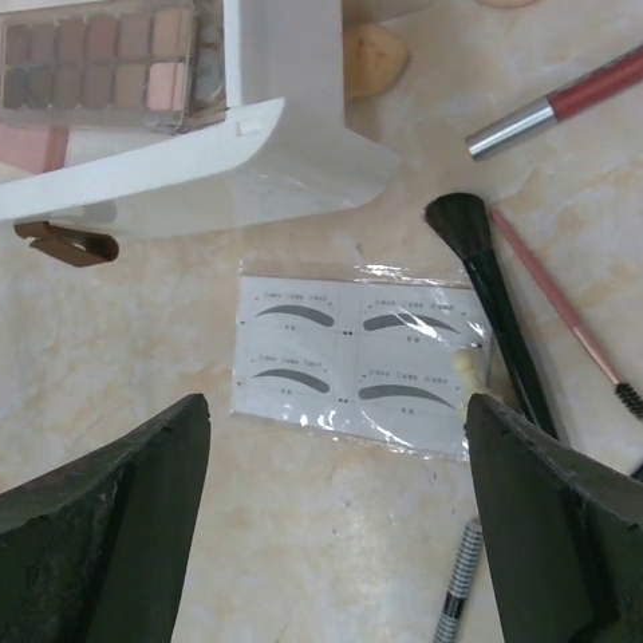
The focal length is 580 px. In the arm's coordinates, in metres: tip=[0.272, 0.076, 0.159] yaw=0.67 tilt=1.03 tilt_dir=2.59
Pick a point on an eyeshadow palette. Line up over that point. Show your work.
Eyeshadow palette: pixel (99, 63)
Spot straight below the gripper: (492, 386)
Offset right in the image ≈ -0.141 m
Offset up in the image ≈ 0.142 m
Image right, in the arm's axes = (cos(yaw), sin(yaw)) = (cos(0.67), sin(0.67)) = (0.784, 0.621)
Image up, in the arm's axes = (-sin(yaw), cos(yaw)) = (-0.621, 0.784)
Move = offset right · image right + offset up · image up = -0.141 · (0.784, 0.621) + 0.142 · (-0.621, 0.784) = (-0.199, 0.024) m
Target = tip + move = (0.272, 0.076) + (-0.199, 0.024) = (0.073, 0.100) m
Distance to move = √((-0.199)² + 0.024²) = 0.200 m
Lined up to begin with (within 0.02 m)? 0.200 ≥ 0.02, so no
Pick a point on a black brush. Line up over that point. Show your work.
Black brush: pixel (454, 213)
Spot straight below the gripper: (492, 386)
Offset right in the image ≈ -0.012 m
Offset up in the image ≈ 0.081 m
Image right, in the arm's axes = (cos(yaw), sin(yaw)) = (cos(0.67), sin(0.67)) = (0.784, 0.621)
Image up, in the arm's axes = (-sin(yaw), cos(yaw)) = (-0.621, 0.784)
Move = offset right · image right + offset up · image up = -0.012 · (0.784, 0.621) + 0.081 · (-0.621, 0.784) = (-0.060, 0.056) m
Target = tip + move = (0.272, 0.076) + (-0.060, 0.056) = (0.212, 0.132) m
Distance to move = √((-0.060)² + 0.056²) = 0.082 m
Lined up to begin with (within 0.02 m)? 0.082 ≥ 0.02, so no
